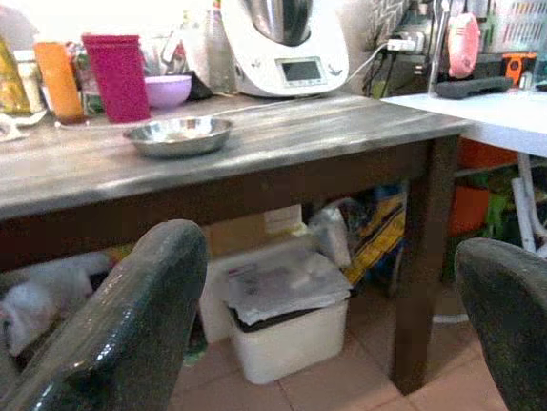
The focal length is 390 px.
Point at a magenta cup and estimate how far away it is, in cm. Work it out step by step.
Pixel: (128, 79)
Edges: (96, 80), (143, 72)
Apparent span = √((143 - 96)² + (80 - 72)²) = 48 px
True span ≈ 8.7 cm
Distance from the camera = focal length × true span / apparent span = 390 × 8.7 / 48 = 70.7 cm
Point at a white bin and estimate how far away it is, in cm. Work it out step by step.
Pixel: (276, 351)
Edges: (238, 353), (343, 335)
Apparent span = √((343 - 238)² + (353 - 335)²) = 107 px
True span ≈ 29.4 cm
Distance from the camera = focal length × true span / apparent span = 390 × 29.4 / 107 = 107.2 cm
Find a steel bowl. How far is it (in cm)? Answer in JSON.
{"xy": [178, 131], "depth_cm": 61.7}
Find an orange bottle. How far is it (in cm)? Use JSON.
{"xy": [51, 55], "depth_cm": 72.0}
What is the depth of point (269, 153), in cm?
54.3
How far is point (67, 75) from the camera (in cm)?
74.4
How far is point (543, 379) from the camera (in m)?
0.067
